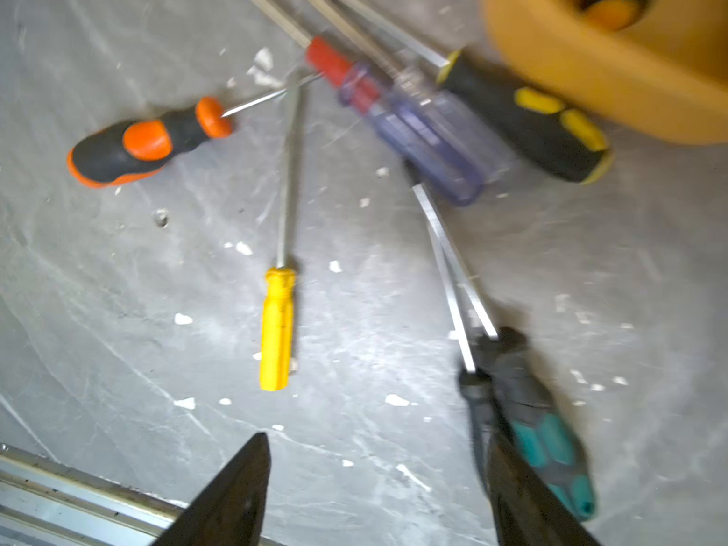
Would nudging the camera rightward bring the orange screwdriver at (x=125, y=153) closer to the middle of the view?

no

If the black-and-yellow screwdriver at (x=551, y=133) and the orange screwdriver at (x=125, y=153) traded places, would the black-and-yellow screwdriver at (x=551, y=133) then be on the right or left of the orange screwdriver at (x=125, y=153) in the photo?

left

If the yellow screwdriver at (x=280, y=275) tows the black-and-yellow screwdriver at (x=551, y=133) behind it, which way is the pair heading in the image, right or left?

left

